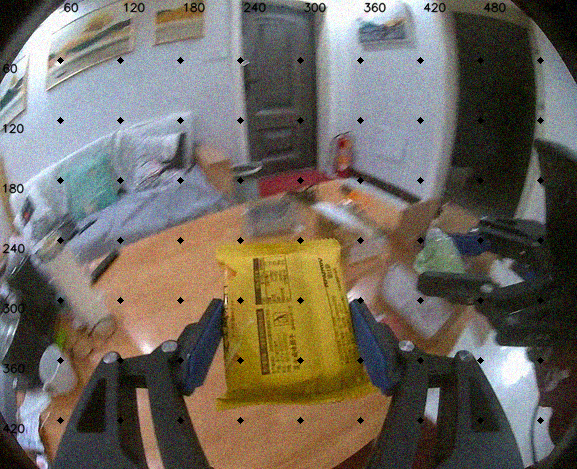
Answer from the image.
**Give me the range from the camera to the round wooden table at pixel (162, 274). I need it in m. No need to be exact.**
0.45

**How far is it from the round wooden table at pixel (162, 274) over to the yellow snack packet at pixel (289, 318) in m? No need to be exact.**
0.45

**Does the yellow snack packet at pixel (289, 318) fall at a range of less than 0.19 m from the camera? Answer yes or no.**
Yes.

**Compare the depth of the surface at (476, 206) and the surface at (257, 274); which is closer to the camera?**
surface at (257, 274)

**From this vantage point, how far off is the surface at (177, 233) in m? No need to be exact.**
0.59

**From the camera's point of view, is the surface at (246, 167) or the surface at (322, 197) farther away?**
surface at (246, 167)

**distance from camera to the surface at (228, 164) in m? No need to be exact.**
1.06

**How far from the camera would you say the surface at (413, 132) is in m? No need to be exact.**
1.47

